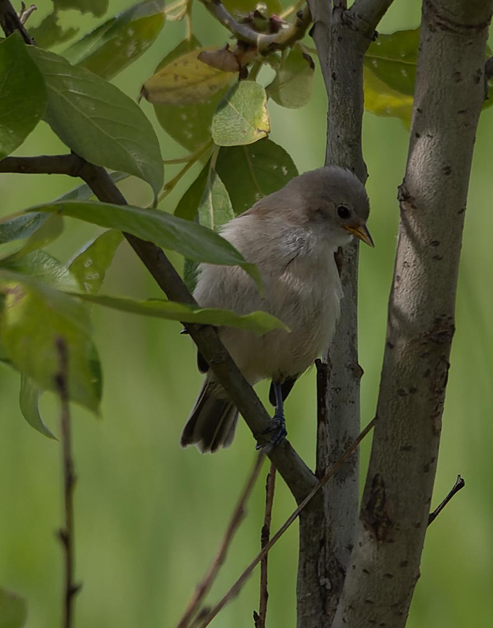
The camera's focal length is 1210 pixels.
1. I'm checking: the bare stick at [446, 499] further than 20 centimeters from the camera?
Yes.
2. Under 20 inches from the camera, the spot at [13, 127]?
Yes.
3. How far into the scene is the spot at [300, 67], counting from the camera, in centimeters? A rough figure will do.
44 centimeters.
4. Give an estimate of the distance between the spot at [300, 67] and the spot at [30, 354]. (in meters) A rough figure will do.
0.23 meters.
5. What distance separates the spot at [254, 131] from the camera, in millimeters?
369 millimeters.
